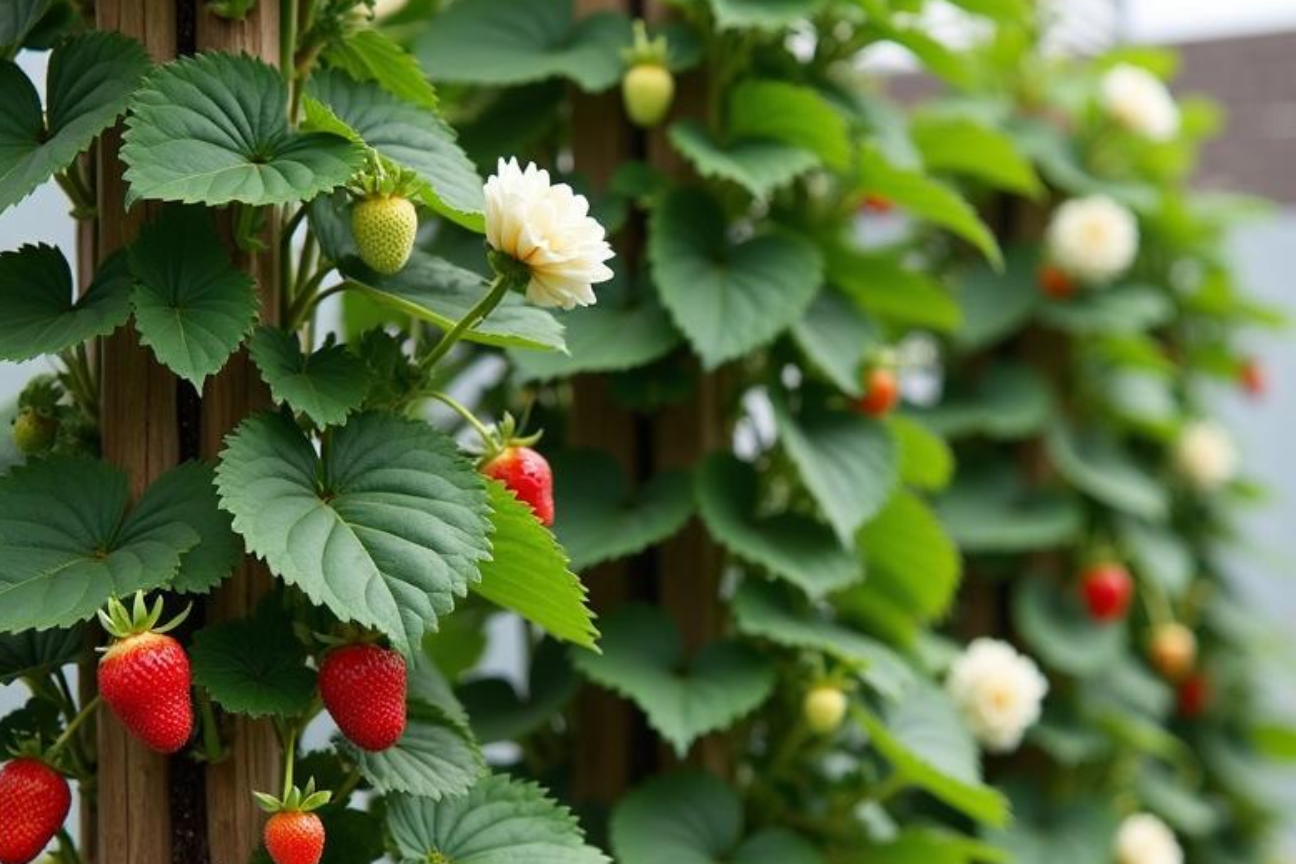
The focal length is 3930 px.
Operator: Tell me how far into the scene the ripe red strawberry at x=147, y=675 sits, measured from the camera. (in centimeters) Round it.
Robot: 118 cm
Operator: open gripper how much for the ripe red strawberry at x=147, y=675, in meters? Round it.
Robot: 0.03 m
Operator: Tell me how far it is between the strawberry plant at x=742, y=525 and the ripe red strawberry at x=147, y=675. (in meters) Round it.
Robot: 0.45 m
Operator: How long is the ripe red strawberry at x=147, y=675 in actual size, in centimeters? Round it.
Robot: 5 cm
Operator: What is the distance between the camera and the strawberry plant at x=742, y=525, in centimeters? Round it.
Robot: 159 cm
